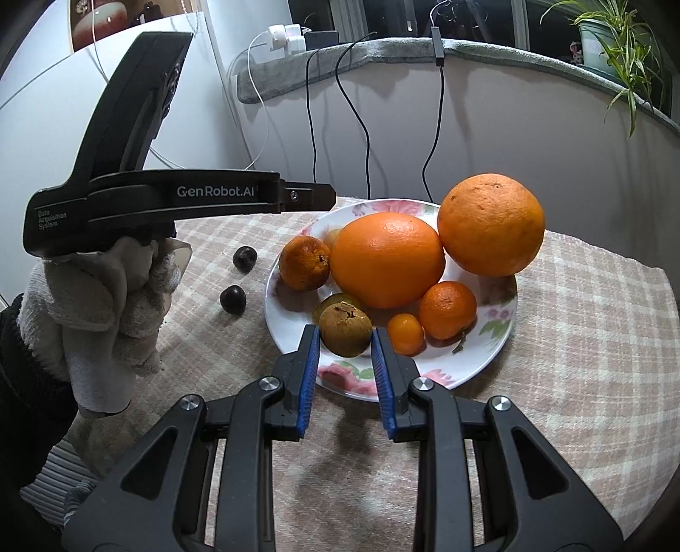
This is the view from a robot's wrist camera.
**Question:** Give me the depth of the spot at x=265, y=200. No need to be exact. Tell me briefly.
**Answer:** About 105mm from the camera.

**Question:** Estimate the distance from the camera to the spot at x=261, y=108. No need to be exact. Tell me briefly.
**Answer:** 460mm or so.

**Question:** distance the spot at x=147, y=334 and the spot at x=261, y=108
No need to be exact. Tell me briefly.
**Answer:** About 521mm.

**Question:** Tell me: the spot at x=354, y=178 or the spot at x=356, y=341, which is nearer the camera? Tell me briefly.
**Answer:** The closer one is the spot at x=356, y=341.

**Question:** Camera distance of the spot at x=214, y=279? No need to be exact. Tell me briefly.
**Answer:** About 249mm from the camera.

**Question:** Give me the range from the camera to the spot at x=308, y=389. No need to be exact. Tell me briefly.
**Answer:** 84mm, roughly.

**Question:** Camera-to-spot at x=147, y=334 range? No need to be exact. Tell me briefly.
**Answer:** 105mm or so.

